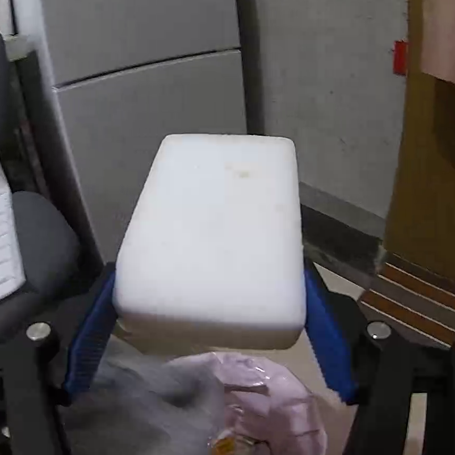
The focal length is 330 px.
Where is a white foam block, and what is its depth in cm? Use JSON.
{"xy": [213, 239], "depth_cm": 11.4}
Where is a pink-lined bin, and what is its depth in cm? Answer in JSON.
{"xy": [260, 428], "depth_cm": 32.9}
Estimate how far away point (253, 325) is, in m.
0.093
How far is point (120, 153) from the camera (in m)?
0.683
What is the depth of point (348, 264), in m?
0.908
